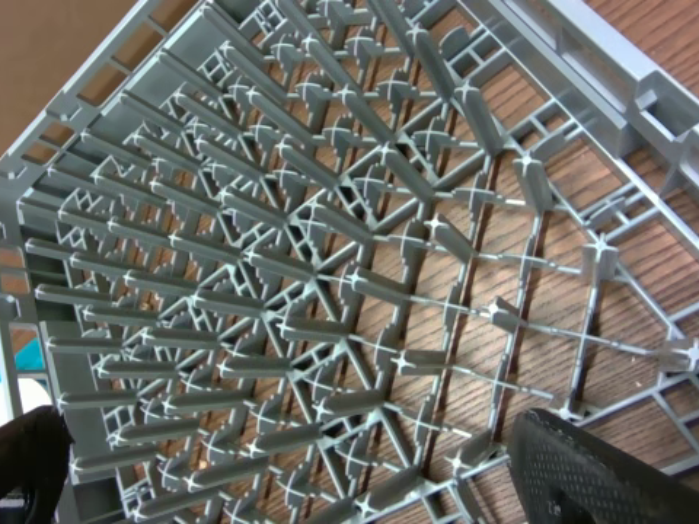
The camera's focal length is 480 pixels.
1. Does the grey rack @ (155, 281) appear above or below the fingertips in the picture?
above
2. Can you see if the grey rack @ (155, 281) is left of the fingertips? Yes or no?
yes
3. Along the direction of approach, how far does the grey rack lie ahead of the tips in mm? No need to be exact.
263 millimeters
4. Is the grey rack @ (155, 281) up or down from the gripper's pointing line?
down
